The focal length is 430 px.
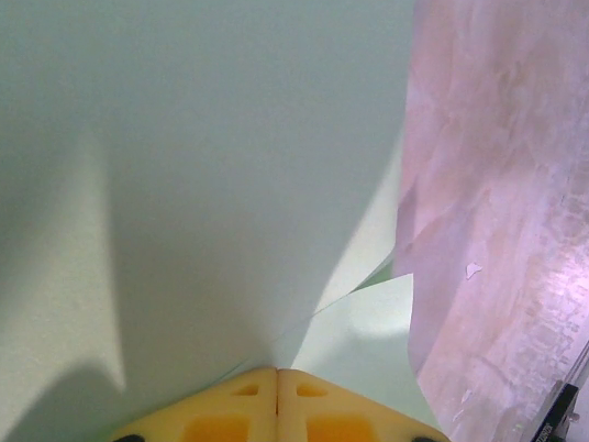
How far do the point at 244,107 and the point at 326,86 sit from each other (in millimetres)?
21

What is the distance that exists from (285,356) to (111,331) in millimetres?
44

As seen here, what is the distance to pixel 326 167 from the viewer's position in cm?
9.1

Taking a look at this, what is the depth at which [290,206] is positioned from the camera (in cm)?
8.6

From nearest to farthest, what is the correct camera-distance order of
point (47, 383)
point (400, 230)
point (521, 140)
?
point (47, 383) < point (400, 230) < point (521, 140)

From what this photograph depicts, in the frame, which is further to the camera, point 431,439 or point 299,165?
point 299,165

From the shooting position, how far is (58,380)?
2.32 inches

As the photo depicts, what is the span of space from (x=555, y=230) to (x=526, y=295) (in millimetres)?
42

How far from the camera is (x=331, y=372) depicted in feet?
0.36

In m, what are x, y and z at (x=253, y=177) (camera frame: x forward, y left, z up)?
(0.077, 0.007, 0.008)

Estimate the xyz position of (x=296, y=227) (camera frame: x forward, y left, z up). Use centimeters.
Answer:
(8.8, 0.0, -0.1)

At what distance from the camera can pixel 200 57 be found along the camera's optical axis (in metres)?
0.06

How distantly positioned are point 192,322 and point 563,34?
0.613ft

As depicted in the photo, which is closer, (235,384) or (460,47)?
(235,384)

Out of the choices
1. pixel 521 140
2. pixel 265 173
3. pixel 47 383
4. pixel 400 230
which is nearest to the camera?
pixel 47 383

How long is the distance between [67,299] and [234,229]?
0.097 ft

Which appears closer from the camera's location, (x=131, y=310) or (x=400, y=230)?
(x=131, y=310)

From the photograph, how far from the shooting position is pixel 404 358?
0.14 metres

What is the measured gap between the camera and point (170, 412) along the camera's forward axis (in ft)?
0.23

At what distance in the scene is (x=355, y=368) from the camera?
0.12 meters

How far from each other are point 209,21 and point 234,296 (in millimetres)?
47

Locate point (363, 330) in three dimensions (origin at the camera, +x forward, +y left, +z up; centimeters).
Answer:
(11.6, -1.8, -2.9)

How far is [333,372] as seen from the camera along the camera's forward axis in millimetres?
110
